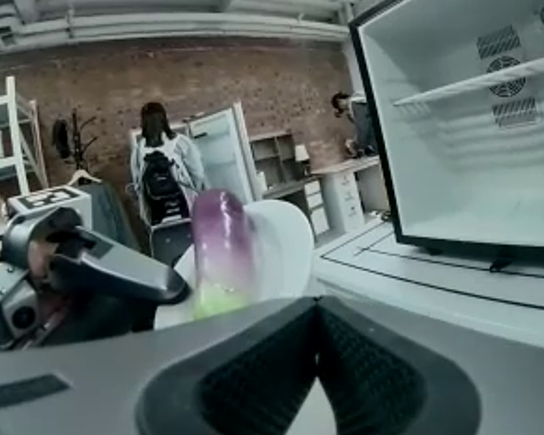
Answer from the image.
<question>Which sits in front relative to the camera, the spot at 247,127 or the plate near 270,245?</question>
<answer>the plate near 270,245</answer>
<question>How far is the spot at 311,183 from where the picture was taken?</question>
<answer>3.08 m</answer>
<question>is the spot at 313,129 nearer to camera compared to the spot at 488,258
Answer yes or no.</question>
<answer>no</answer>
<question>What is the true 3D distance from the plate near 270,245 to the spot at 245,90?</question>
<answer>3.23 m</answer>
